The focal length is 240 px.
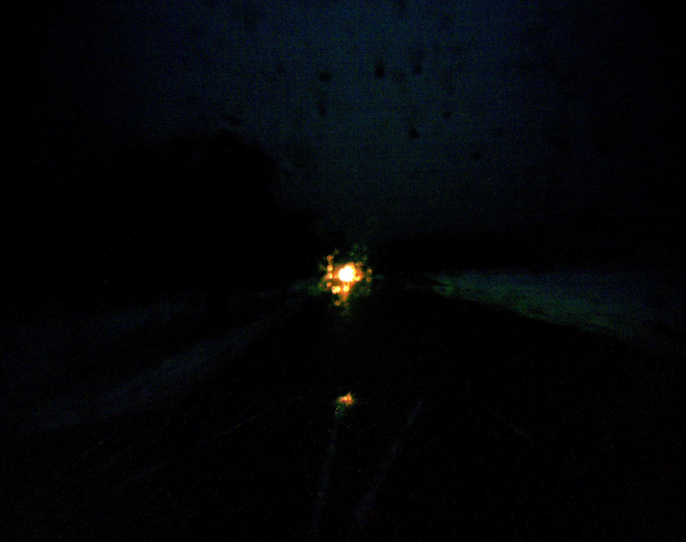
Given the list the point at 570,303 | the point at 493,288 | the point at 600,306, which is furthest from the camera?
the point at 493,288

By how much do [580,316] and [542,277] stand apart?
48.7ft

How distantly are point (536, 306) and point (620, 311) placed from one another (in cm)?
261

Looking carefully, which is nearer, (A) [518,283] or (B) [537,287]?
(B) [537,287]

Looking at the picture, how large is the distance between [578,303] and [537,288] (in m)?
4.94

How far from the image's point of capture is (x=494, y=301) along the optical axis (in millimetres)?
13642

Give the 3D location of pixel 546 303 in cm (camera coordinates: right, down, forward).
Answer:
(960, 142, 1145)

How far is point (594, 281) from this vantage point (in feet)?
53.4

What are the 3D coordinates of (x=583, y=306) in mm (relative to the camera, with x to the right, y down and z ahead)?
(9865, 1359, 9931)

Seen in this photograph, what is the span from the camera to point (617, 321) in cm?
768

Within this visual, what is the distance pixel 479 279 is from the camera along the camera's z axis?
77.3 ft

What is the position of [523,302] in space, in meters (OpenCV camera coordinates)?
(8.88, 1.45, 11.91)

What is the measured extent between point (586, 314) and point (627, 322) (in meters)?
1.32

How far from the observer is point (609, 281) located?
15.6 metres

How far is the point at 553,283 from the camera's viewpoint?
643 inches

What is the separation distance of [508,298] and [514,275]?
15.9m

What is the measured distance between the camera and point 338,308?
10.9 m

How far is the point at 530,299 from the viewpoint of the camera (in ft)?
39.1

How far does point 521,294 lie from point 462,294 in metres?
3.99

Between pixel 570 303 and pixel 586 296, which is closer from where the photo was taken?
pixel 570 303

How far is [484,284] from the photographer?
19.9 meters

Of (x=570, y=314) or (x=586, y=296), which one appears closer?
(x=570, y=314)

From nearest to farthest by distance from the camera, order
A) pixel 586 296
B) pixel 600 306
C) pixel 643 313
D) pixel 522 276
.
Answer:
pixel 643 313, pixel 600 306, pixel 586 296, pixel 522 276
